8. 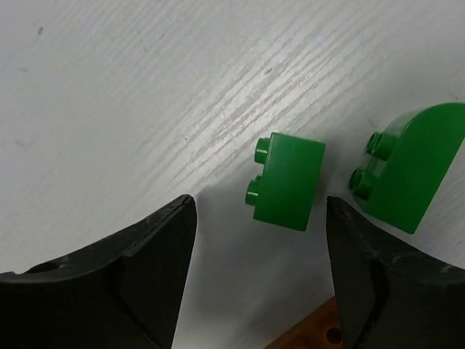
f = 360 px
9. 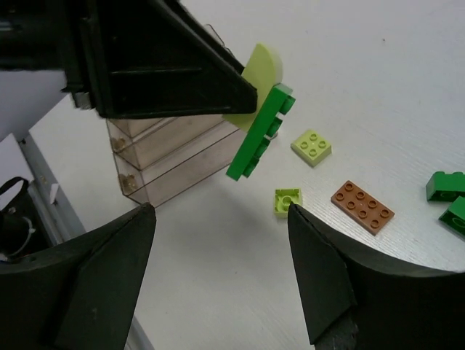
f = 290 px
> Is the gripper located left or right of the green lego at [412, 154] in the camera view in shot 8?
Left
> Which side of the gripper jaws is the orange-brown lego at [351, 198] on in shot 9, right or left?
Right
